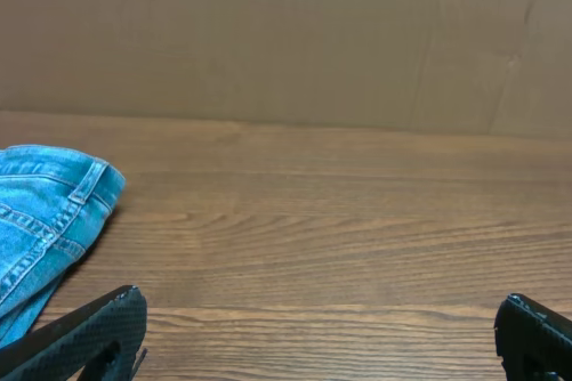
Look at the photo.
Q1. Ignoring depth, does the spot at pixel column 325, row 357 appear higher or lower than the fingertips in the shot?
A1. Lower.

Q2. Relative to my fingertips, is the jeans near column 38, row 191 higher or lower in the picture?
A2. Higher.

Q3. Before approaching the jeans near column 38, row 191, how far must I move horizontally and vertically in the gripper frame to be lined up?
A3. Left 9.4 inches and down 2.9 inches.

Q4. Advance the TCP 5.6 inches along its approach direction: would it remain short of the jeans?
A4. Yes.

